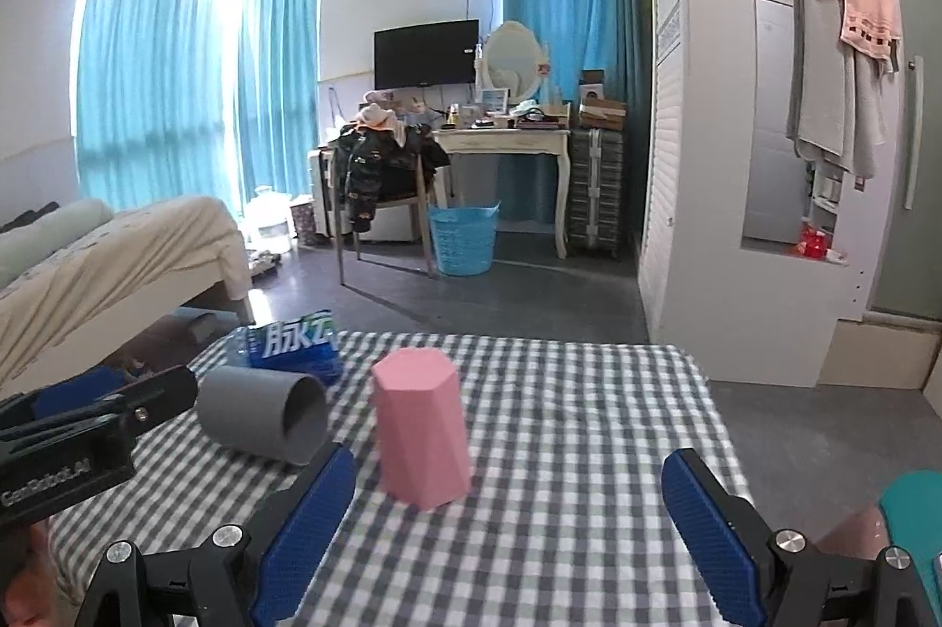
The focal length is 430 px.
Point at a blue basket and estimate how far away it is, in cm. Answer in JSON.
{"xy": [466, 229], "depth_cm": 202.1}
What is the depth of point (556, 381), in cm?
41.1
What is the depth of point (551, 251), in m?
2.46
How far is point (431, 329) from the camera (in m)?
1.65
